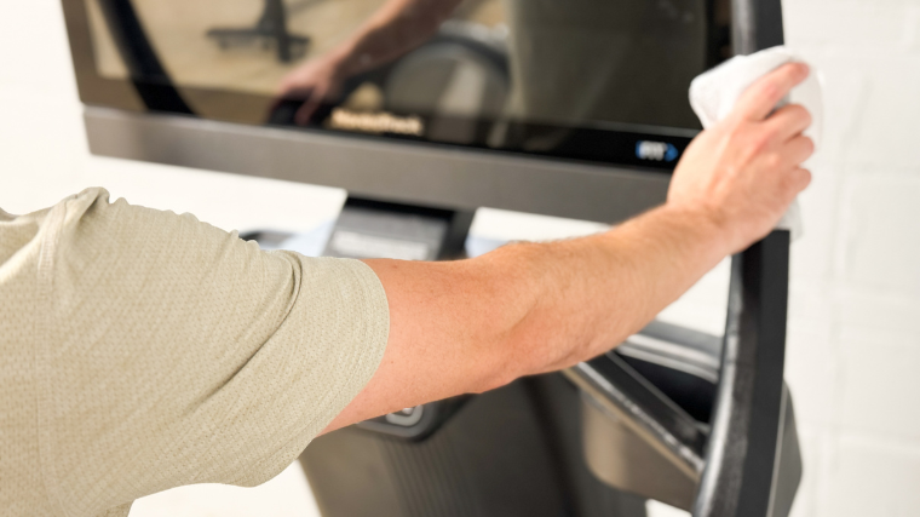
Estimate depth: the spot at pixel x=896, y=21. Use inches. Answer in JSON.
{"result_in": 47.8}
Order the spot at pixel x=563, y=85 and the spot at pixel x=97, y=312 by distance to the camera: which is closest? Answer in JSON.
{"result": "spot at pixel x=97, y=312"}
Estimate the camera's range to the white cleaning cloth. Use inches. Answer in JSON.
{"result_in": 38.1}
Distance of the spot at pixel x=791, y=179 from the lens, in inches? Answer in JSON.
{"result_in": 39.8}
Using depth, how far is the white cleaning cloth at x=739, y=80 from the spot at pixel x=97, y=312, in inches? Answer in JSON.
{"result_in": 22.9}
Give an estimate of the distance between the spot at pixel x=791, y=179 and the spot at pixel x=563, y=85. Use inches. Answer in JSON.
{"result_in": 9.5}
